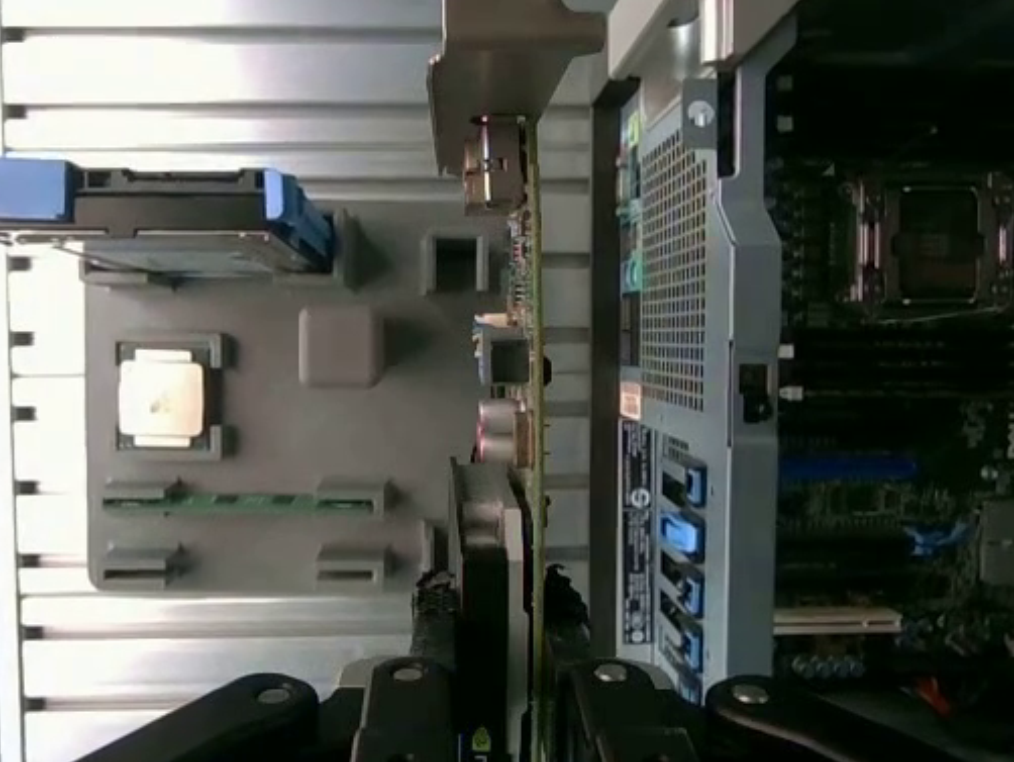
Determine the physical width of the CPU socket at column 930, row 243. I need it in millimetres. 88 millimeters.
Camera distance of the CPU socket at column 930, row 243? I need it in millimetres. 412 millimeters.
